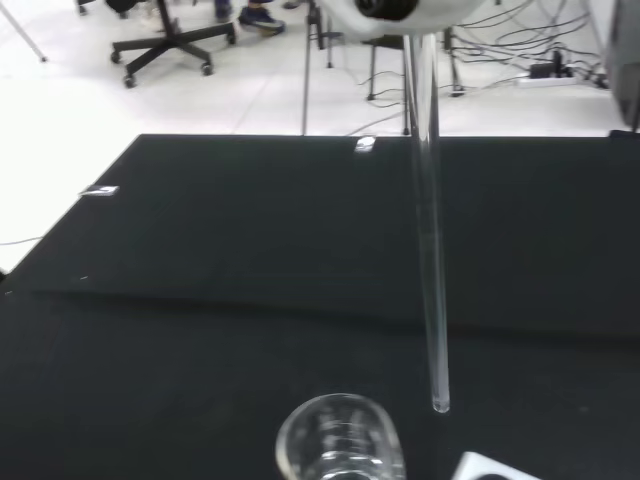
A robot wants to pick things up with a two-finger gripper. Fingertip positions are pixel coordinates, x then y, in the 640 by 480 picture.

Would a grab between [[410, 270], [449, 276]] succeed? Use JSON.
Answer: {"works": true}

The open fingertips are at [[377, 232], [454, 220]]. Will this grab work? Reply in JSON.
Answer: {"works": false, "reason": "misses"}

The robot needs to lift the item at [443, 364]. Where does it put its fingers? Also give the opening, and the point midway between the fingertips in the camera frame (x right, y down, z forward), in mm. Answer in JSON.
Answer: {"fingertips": [[408, 263], [456, 273]], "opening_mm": 32, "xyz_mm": [72, 18, 402]}

